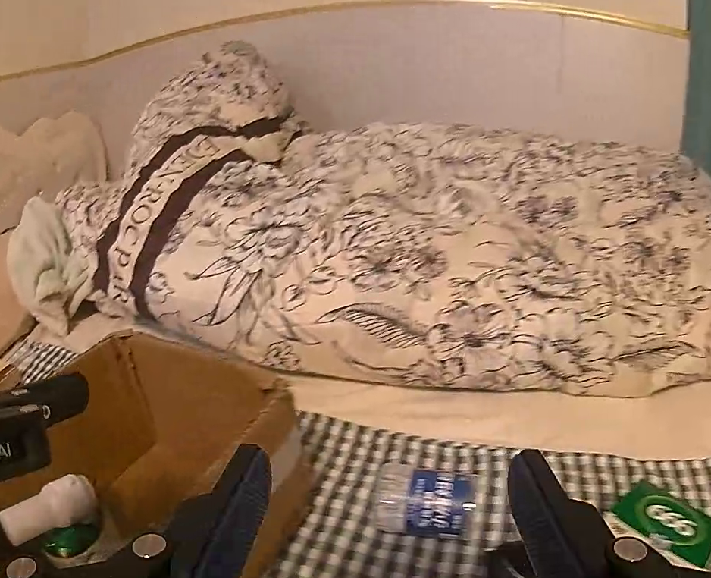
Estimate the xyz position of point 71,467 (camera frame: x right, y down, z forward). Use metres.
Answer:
(-0.292, 0.171, 0.387)

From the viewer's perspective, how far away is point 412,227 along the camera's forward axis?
620mm

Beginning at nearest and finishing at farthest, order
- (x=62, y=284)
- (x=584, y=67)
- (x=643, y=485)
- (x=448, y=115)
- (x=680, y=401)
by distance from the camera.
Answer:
(x=643, y=485) < (x=680, y=401) < (x=62, y=284) < (x=584, y=67) < (x=448, y=115)

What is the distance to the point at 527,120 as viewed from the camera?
3.592 feet

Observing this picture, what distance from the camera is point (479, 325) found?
1.765 feet

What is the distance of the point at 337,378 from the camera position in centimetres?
60.6

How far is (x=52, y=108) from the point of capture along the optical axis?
146.1 centimetres

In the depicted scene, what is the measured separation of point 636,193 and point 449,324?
386 millimetres

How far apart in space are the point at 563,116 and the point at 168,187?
93.6 cm

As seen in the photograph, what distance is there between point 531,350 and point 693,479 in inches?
9.58

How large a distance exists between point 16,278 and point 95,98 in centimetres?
123.1

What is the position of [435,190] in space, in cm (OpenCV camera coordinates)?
(12.3, -15.7, 71.9)

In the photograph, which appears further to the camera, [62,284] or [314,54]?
[314,54]

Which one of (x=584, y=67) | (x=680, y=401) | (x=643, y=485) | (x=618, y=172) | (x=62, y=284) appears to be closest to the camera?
(x=643, y=485)

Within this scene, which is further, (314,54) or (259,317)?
(314,54)

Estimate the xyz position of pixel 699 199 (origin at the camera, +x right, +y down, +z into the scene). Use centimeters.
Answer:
(56.2, -16.4, 61.5)

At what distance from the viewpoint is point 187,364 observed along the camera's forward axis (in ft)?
1.337

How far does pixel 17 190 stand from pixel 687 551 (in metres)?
1.846

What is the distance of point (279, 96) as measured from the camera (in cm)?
102.3

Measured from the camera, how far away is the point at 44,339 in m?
0.733

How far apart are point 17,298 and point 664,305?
1072 mm

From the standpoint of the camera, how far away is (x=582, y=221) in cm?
62.9

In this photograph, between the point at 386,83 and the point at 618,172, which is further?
the point at 386,83
